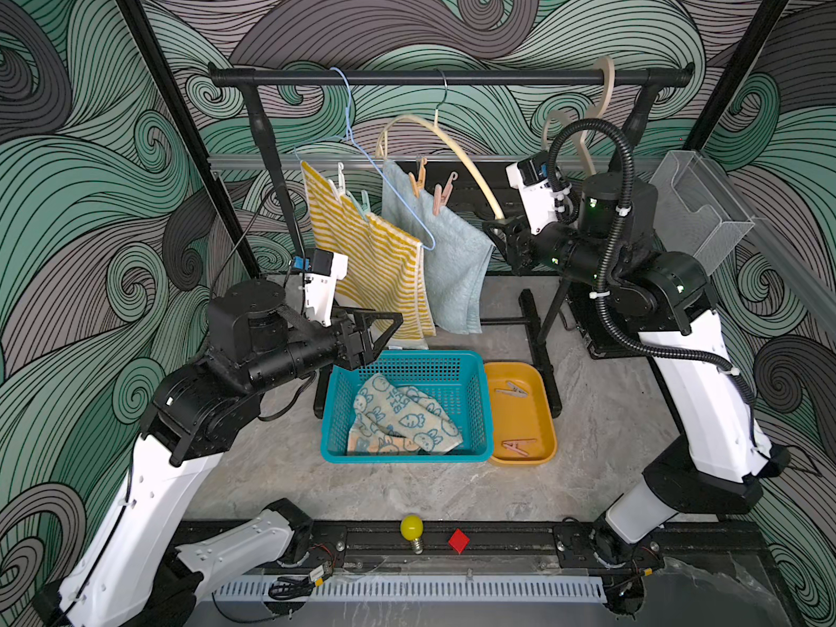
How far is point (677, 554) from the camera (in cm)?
73.7
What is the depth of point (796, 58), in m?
0.702
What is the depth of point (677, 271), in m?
0.383
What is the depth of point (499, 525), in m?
0.785
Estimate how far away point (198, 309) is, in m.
0.975
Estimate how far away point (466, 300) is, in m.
0.710
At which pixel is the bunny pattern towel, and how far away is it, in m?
(390, 419), 0.880 m
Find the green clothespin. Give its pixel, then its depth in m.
(365, 206), 0.670 m
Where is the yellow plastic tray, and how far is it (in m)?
(524, 427), 0.903 m
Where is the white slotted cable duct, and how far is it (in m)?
(567, 588), 0.712 m
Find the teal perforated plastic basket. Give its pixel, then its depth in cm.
(456, 380), 97.0 cm
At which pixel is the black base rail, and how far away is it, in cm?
(349, 548), 75.3 cm
